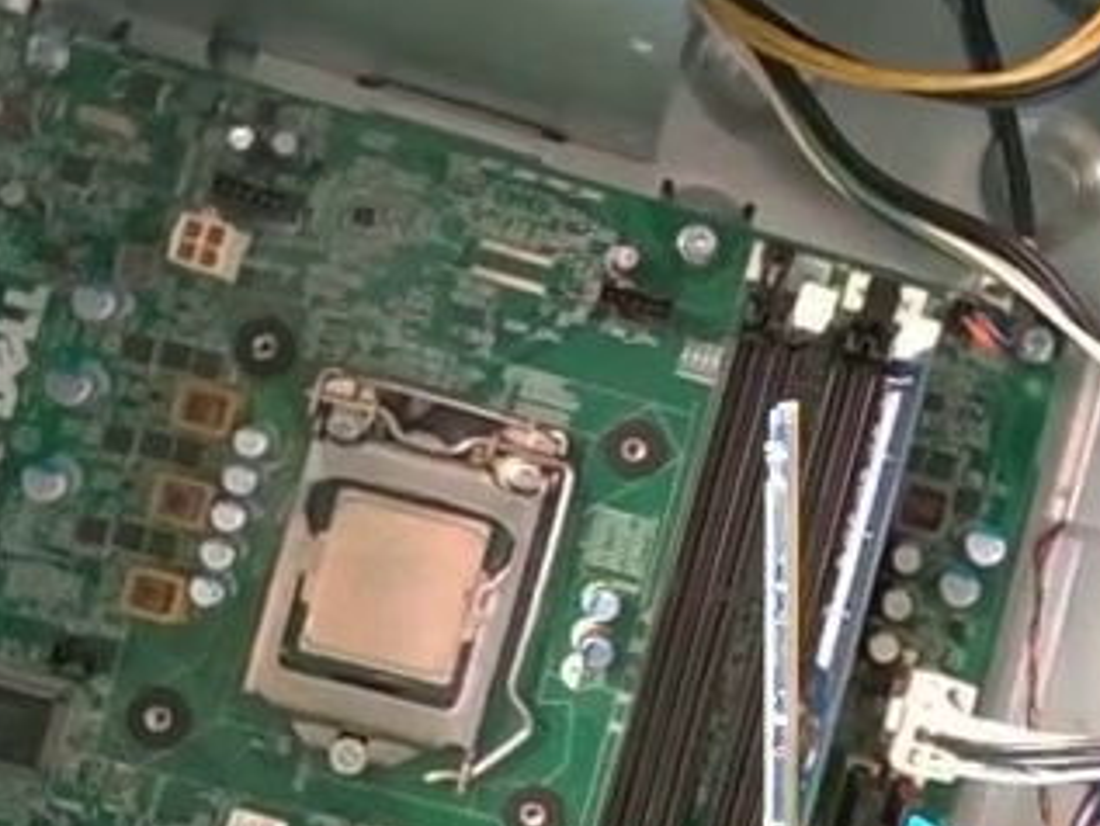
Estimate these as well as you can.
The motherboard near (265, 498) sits 26.7 centimeters from the camera.
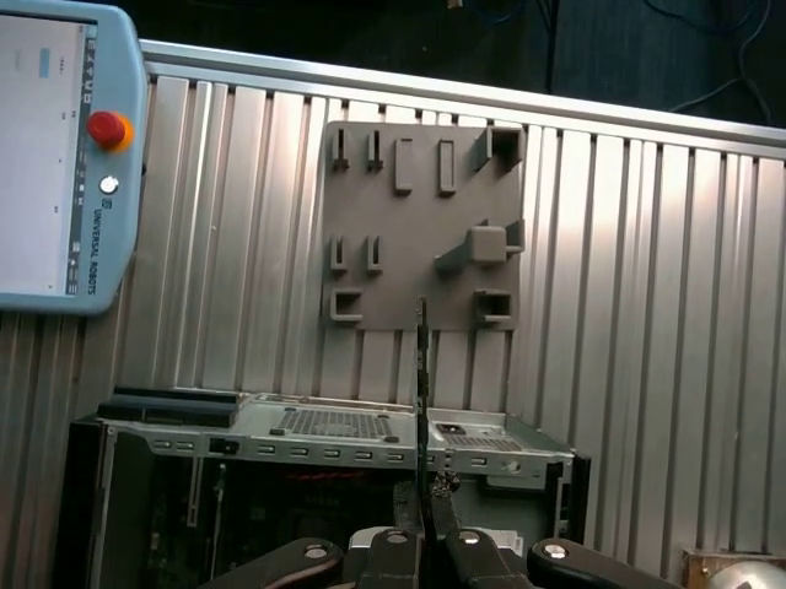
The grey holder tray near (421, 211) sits 51.1 centimeters from the camera.
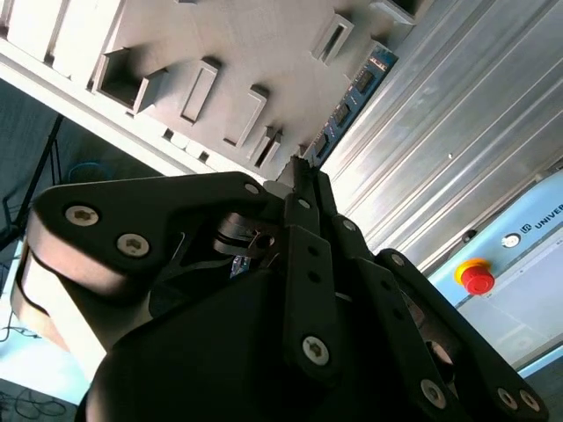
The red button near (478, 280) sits 34.3 centimeters from the camera.
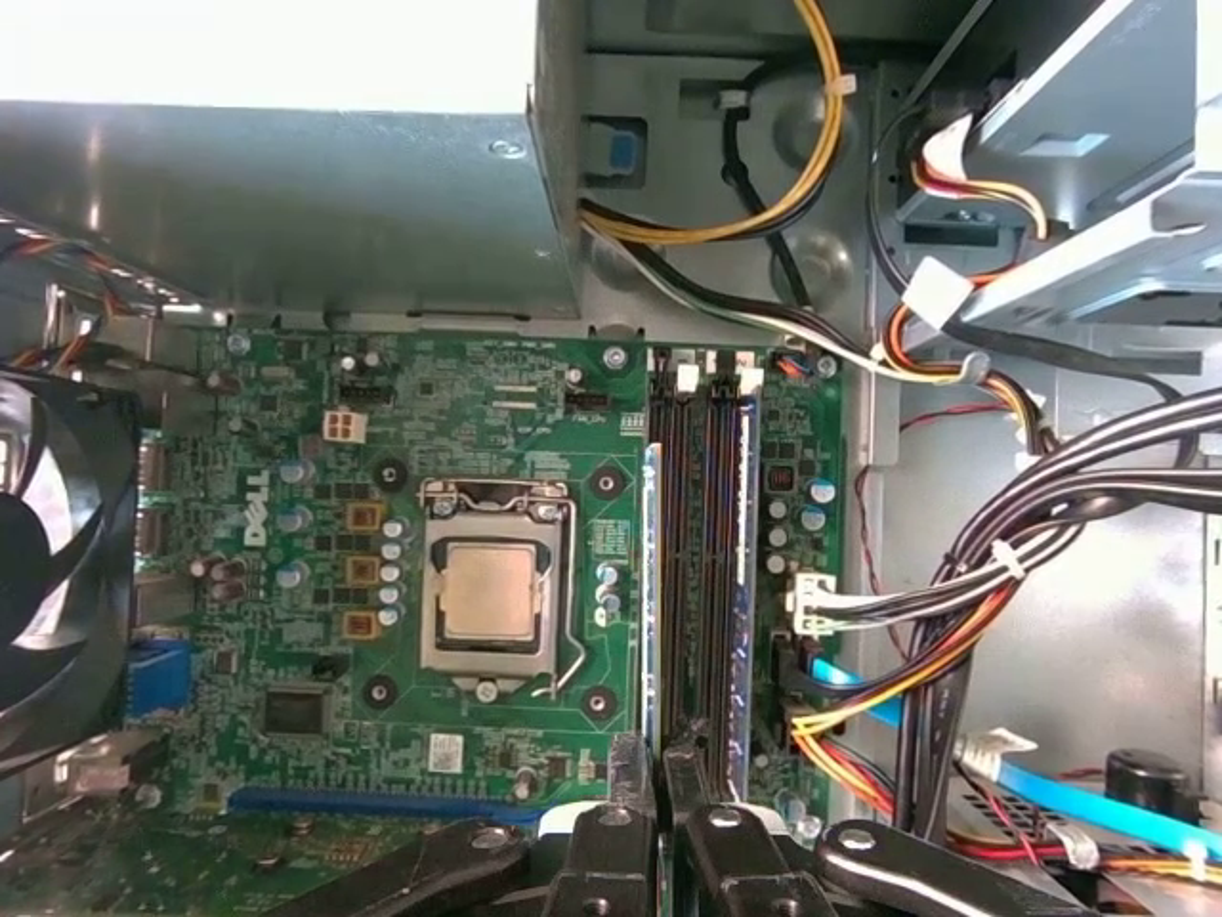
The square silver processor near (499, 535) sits 25.7 centimeters from the camera.
